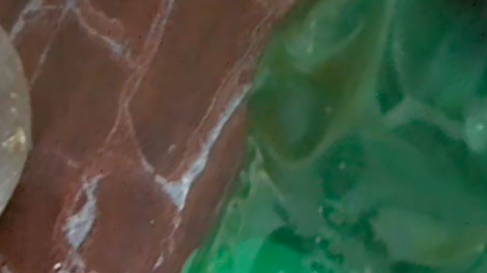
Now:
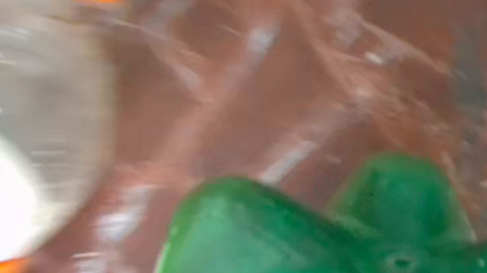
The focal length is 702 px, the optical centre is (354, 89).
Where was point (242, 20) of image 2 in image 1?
out of view
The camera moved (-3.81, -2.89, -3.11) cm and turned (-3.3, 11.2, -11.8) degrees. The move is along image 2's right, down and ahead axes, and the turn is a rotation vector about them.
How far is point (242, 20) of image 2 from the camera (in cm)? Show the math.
Same point in image 1: out of view, so can't triangulate
Estimated depth ~ 17.2 cm
